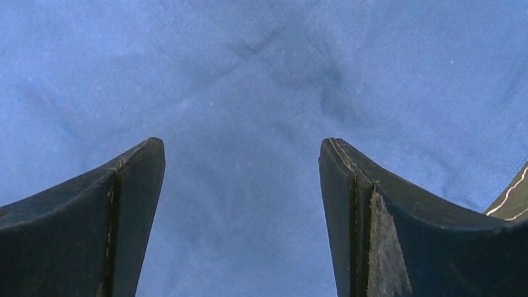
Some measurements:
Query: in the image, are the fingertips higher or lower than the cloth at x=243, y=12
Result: In the image, the fingertips appear lower than the cloth at x=243, y=12.
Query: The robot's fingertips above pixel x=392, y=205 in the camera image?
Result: Yes.
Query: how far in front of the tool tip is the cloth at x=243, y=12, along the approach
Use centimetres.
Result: About 8.5 centimetres, forward only.
